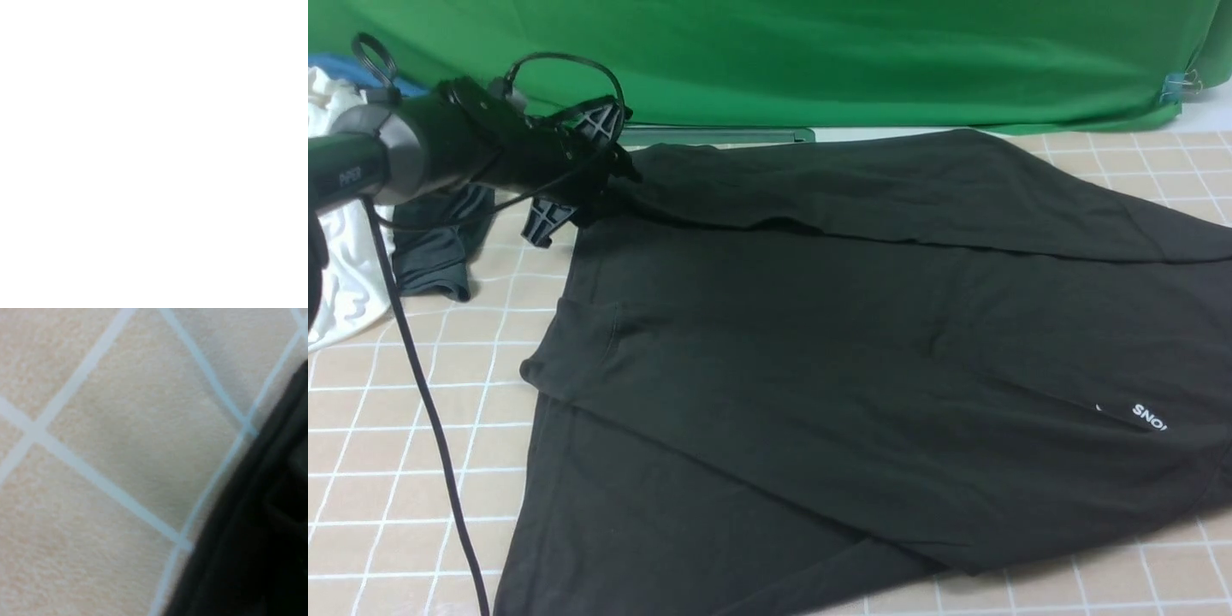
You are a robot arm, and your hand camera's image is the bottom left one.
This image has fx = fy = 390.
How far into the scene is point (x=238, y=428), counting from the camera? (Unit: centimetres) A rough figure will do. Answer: 10 centimetres
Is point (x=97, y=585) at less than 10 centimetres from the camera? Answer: Yes
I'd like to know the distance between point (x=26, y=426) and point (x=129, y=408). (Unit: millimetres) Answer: 20 millimetres
